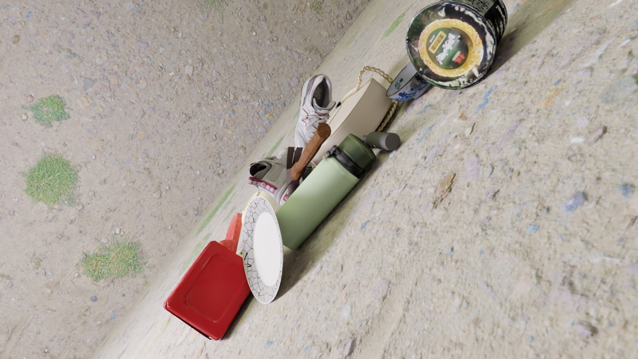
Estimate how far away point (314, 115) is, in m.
1.078
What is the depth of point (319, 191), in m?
0.788
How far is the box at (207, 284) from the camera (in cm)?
89.4
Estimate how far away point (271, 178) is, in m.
1.109
